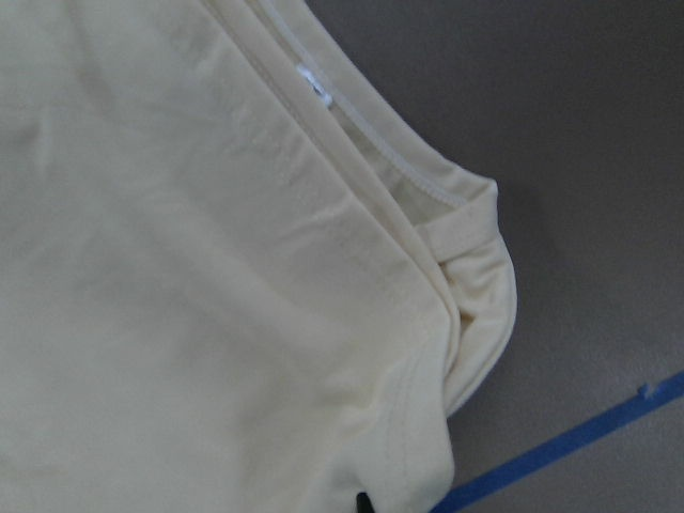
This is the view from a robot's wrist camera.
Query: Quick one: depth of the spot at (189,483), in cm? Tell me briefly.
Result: Relative to the camera, the spot at (189,483) sits at a depth of 21.7 centimeters.
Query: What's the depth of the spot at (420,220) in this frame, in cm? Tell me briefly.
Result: The camera is separated from the spot at (420,220) by 20.7 centimeters.
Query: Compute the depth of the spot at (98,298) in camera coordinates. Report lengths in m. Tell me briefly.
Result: The z-distance from the camera to the spot at (98,298) is 0.214 meters.
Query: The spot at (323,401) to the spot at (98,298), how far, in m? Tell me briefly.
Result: A string stretched from the spot at (323,401) to the spot at (98,298) would measure 0.107 meters.
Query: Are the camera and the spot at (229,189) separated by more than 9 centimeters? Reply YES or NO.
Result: YES.
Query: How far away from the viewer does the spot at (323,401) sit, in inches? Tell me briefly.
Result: In camera coordinates, the spot at (323,401) has a depth of 8.5 inches.
